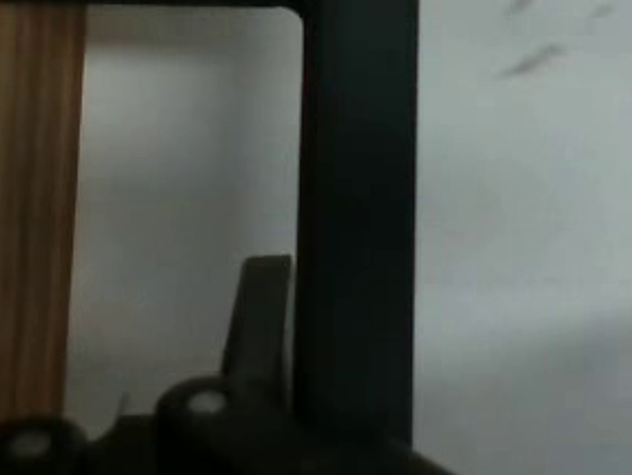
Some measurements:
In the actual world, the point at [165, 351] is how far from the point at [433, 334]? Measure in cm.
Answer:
4.5 cm
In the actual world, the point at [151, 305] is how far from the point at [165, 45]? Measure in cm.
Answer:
4.5 cm
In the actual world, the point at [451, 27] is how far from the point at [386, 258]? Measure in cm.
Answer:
8.6 cm
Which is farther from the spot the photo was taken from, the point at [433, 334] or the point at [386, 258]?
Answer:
the point at [433, 334]
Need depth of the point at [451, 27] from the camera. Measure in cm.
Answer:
23.1 cm
